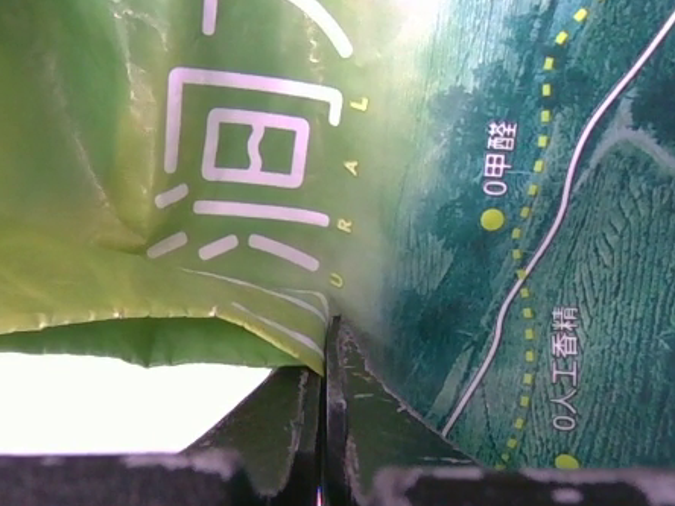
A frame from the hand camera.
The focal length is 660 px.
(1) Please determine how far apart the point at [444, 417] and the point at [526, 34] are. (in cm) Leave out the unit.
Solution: 7.8
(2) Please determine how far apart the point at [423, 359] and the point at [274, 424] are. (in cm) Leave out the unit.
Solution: 5.4
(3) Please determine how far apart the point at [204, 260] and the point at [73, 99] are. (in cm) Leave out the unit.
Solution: 4.4
